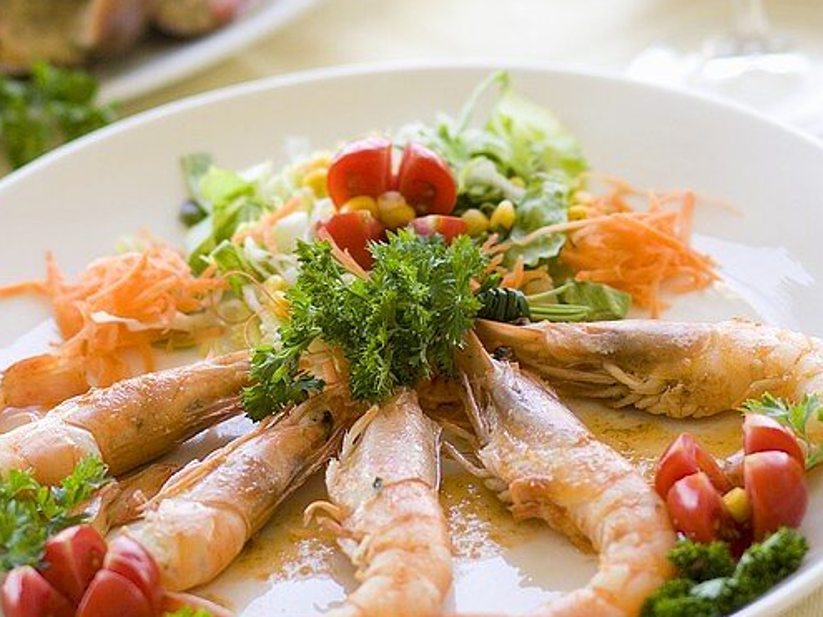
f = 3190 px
Q: What's the camera's distance to the white plate seen at <627, 128>?
[A] 0.842m
[B] 1.506m
A: A
Q: What's the distance to the shrimp seen at <680, 361> from the camera position?
[A] 1.119m
[B] 0.738m
[C] 0.487m
[D] 0.321m
A: B
Q: Estimate the distance that separates the white plate seen at <627, 128> and the shrimp seen at <680, 361>.
[A] 0.270m
[B] 0.176m
[C] 0.114m
A: C
